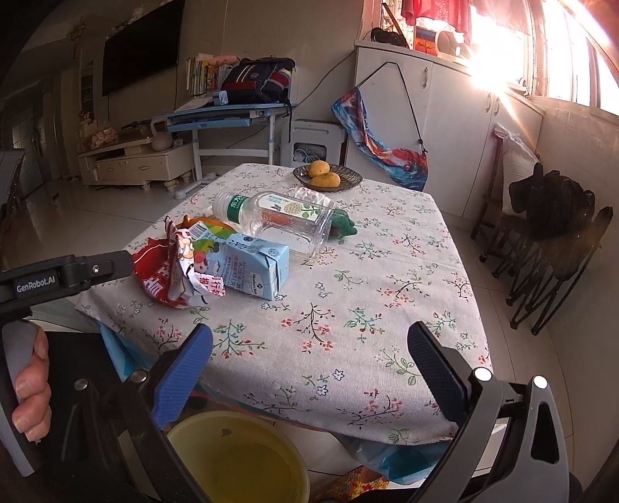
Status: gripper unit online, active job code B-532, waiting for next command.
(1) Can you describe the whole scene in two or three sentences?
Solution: A table covered in a flower-patterned cloth stands in a tiled room, with packaging and a plate of food on top. Behind it are a blue desk with a dark backpack, white cabinets and a wall-mounted screen. Bright sunlight comes through the window at the upper right, and a hand is visible at the left edge.
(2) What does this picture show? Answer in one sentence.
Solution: It shows a gripper reaching towards a table with a floral cloth, holding an empty clear bottle, a light blue carton, a crumpled red wrapper and a dark plate of yellow-orange food.
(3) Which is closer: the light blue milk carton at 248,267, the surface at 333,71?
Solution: light blue milk carton at 248,267
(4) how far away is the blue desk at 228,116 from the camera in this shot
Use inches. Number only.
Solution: 41.1
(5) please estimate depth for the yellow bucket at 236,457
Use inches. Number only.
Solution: 14.1
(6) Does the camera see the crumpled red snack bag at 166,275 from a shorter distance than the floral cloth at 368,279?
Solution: Yes.
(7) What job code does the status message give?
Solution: The active job code is B-532.
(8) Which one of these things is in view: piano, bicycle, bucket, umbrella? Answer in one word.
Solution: Bucket
